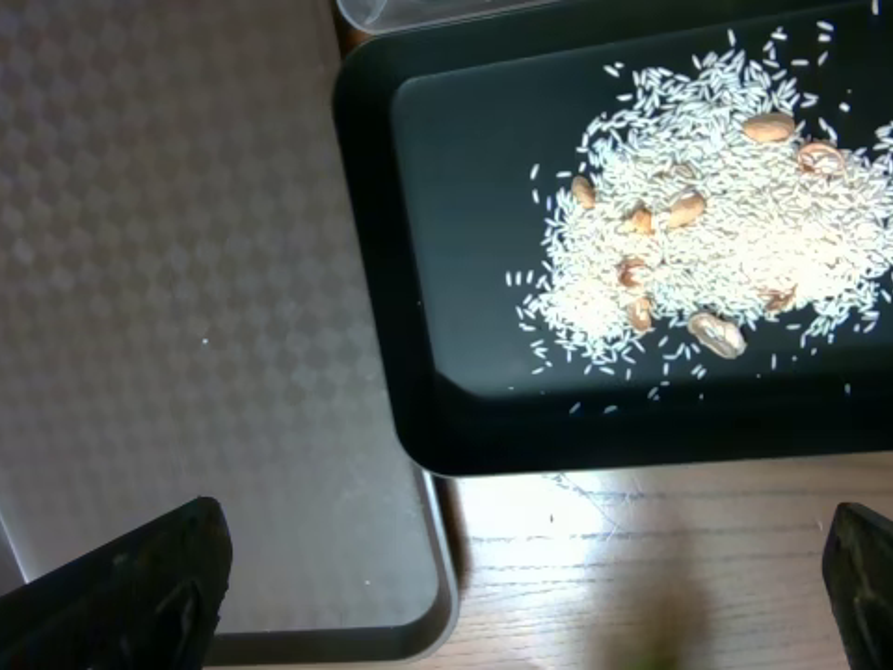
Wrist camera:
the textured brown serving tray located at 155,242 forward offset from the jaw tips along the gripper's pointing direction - 22 centimetres
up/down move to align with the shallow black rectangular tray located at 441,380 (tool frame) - 8 centimetres down
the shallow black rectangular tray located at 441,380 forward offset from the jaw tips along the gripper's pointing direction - 19 centimetres
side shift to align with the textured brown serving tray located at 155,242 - 19 centimetres to the left
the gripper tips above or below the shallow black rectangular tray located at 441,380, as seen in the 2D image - below
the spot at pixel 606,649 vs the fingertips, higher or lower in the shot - lower
